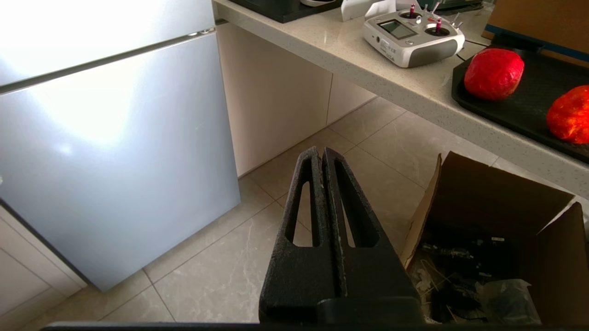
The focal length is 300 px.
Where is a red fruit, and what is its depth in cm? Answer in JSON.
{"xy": [495, 68], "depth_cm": 45.8}
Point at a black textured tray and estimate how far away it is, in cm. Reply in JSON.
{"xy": [551, 76], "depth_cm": 57.2}
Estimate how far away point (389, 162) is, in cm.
161.0
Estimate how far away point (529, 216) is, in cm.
109.7
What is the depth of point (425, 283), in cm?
113.0
